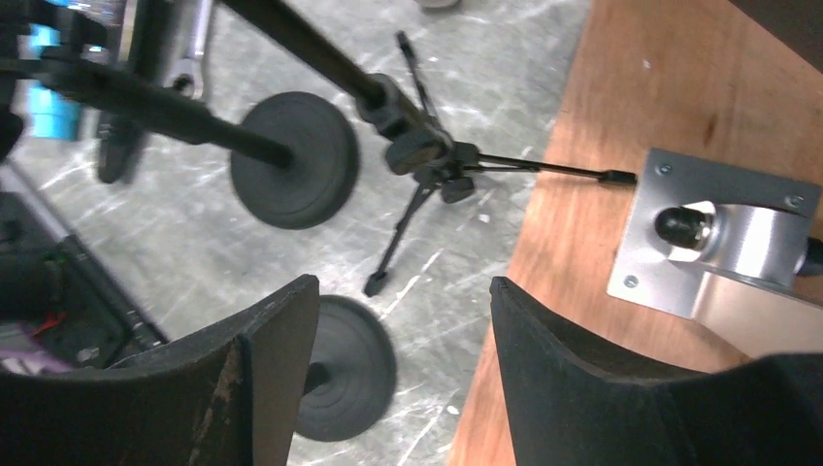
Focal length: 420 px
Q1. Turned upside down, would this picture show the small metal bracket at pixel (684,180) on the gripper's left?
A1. yes

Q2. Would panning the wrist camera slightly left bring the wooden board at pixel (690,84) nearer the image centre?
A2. no

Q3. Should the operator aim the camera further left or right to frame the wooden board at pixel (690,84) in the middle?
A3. right

